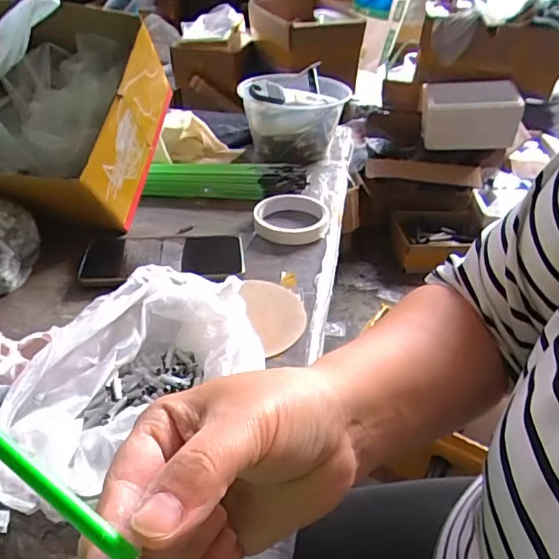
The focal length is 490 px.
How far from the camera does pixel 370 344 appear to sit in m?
0.275

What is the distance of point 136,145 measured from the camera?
1.749ft

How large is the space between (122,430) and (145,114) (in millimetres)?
365

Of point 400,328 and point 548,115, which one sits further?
point 548,115

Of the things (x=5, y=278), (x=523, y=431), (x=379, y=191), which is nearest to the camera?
(x=523, y=431)

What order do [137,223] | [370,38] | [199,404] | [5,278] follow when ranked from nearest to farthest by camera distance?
[199,404] → [5,278] → [137,223] → [370,38]

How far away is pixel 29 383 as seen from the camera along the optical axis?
0.319m

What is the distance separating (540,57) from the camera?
149.8 cm

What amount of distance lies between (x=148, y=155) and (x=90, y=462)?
0.367 m

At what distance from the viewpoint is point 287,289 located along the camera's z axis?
0.482 m

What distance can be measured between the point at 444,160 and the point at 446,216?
0.645ft

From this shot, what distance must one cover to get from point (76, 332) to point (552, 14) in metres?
1.724

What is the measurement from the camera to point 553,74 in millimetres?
1543

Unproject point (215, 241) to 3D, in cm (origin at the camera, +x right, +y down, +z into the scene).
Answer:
(-7.0, -4.1, 53.5)

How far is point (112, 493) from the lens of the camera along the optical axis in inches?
6.33

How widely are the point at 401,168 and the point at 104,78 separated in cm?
127.1

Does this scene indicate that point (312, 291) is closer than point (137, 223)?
Yes

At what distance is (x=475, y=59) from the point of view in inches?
59.43

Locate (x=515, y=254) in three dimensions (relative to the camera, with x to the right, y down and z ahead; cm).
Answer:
(13.7, -1.5, 28.3)

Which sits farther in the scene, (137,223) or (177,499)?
(137,223)

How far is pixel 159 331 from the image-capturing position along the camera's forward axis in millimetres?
412

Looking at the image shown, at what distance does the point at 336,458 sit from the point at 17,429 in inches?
8.74

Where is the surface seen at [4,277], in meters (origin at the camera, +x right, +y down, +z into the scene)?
(-0.254, -0.002, 0.451)
